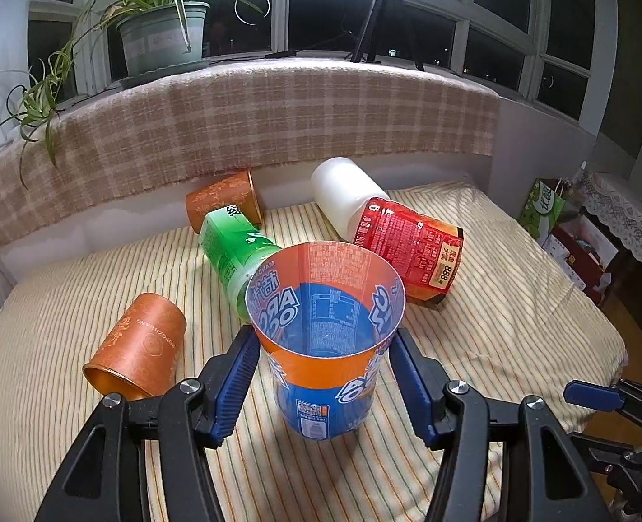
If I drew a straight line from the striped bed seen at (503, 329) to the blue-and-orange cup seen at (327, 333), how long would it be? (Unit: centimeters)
20.1 cm
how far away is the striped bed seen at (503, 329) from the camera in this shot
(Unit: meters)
0.235 m
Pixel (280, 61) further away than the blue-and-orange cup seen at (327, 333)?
yep
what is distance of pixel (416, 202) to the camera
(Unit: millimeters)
396 mm
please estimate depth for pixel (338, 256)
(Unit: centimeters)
13.8 cm
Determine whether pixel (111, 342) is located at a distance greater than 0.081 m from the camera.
yep
